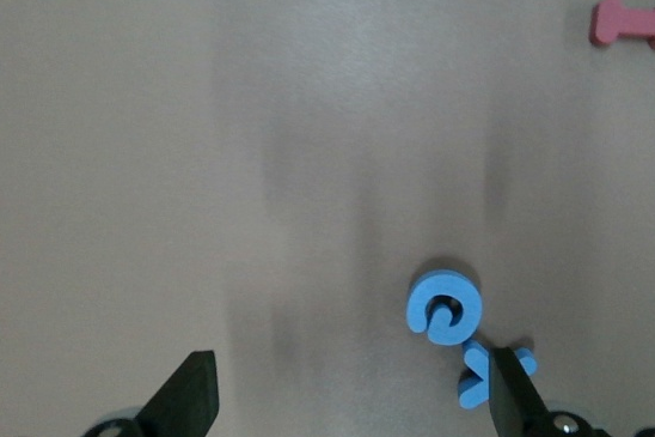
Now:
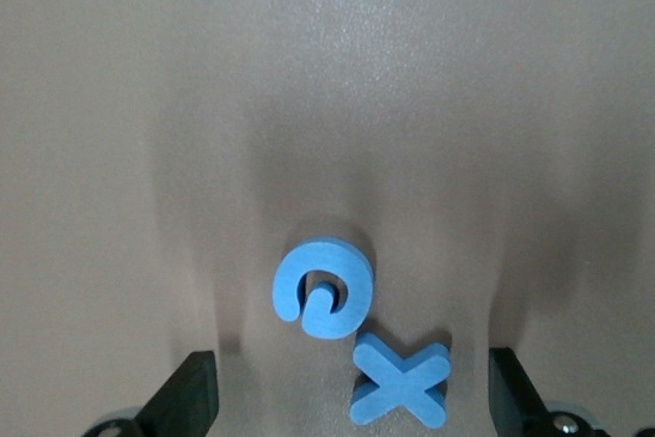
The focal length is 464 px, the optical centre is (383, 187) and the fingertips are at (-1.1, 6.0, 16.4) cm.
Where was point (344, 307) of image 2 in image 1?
[460, 322]
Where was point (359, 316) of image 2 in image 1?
[471, 329]
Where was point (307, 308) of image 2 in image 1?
[432, 323]
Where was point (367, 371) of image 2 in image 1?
[474, 369]
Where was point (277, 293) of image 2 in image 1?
[410, 312]
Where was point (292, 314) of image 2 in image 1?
[420, 327]
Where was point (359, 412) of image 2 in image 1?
[467, 399]
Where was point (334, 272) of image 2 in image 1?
[453, 296]
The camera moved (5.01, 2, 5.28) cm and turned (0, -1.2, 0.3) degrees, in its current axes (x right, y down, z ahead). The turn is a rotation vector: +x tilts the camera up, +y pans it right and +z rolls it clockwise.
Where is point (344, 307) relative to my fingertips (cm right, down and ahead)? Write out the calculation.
Match in image 1: (460, 322)
Lens distortion: small
Without the rotation = (460, 322) rotated by (0, 1.2, -0.3) degrees = (471, 322)
Shift in x = 471 - 344 = 127 px
Pixels from centre = 471 - 383 = 88 px
Depth = (focal length · move right - pixels from centre · move ahead) / shift = (464 · 5.01 - 88 · 5.28) / 127 = (2324.64 - 464.64) / 127 = 1860 / 127 = 14.6 cm
Right of the camera = (x - centre x) · depth / focal length = (344 - 383) · 14.6 / 464 = -1.2 cm
Down from the camera = (y - centre y) · depth / focal length = (307 - 187) · 14.6 / 464 = 3.8 cm
Offset = (right, down, depth) - fingertips = (-1.2, 3.8, 14.6) - (-1.1, 6.0, 16.4) = (-0.1, -2.2, -1.8) cm
Would closing now pinch that exact spot? no
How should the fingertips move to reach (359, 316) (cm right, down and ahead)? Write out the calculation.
Match in image 1: (471, 329)
Lens distortion: small
Without the rotation = (471, 329) rotated by (0, 1.2, -0.3) degrees = (482, 329)
Shift in x = 482 - 359 = 123 px
Pixels from centre = 482 - 383 = 99 px
Depth = (focal length · move right - pixels from centre · move ahead) / shift = (464 · 5.01 - 99 · 5.28) / 123 = (2324.64 - 522.72) / 123 = 1801.92 / 123 = 14.6 cm
Right of the camera = (x - centre x) · depth / focal length = (359 - 383) · 14.6 / 464 = -0.8 cm
Down from the camera = (y - centre y) · depth / focal length = (316 - 187) · 14.6 / 464 = 4.1 cm
Offset = (right, down, depth) - fingertips = (-0.8, 4.1, 14.6) - (-1.1, 6.0, 16.4) = (0.3, -1.9, -1.8) cm
Would closing now pinch that exact spot? no
